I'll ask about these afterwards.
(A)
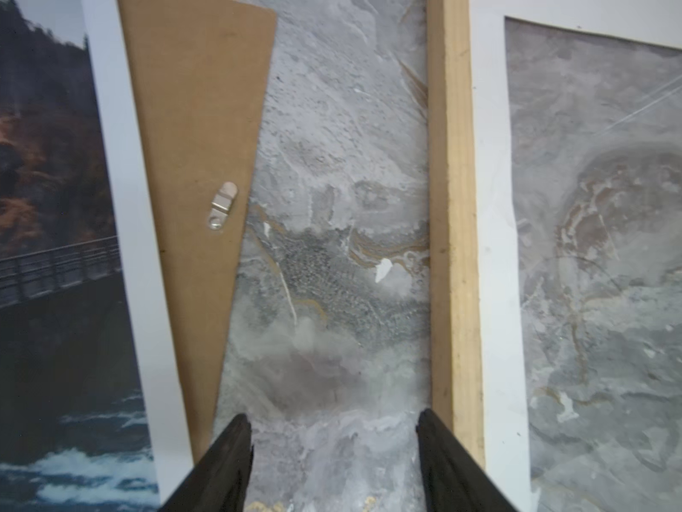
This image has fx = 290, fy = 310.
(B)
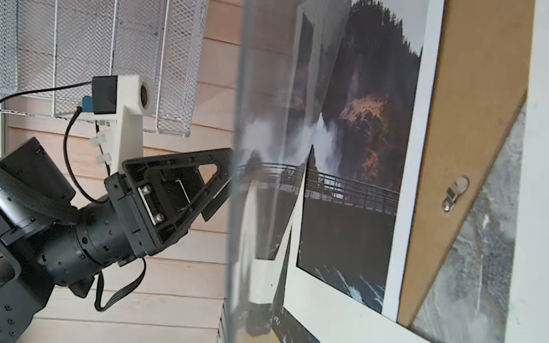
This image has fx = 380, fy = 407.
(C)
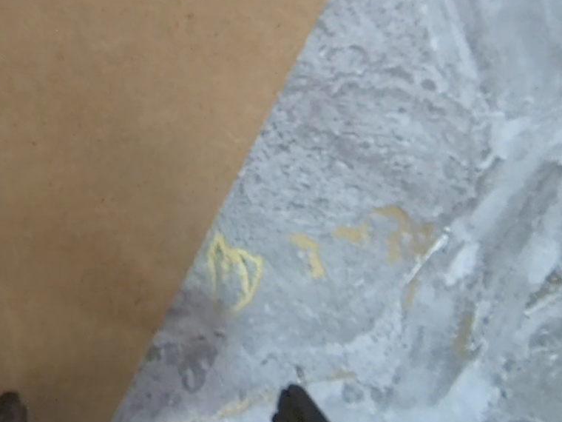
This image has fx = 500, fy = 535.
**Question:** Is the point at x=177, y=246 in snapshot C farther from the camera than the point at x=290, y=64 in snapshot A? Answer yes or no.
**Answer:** No.

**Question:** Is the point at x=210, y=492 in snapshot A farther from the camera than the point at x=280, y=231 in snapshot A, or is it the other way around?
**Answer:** The point at x=280, y=231 in snapshot A.

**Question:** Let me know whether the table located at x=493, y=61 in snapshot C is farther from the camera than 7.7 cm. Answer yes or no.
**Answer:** Yes.

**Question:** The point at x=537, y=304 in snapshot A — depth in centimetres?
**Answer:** 15.8 cm.

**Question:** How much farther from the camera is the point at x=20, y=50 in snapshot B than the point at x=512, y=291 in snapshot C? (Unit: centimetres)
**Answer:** 36.5 cm.

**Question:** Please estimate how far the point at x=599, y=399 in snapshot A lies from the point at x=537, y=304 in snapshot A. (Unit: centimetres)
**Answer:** 5.7 cm.

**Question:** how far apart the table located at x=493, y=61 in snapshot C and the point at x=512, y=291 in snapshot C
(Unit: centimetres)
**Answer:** 5.5 cm.

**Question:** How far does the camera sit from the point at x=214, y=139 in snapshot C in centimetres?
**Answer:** 10.6 cm.

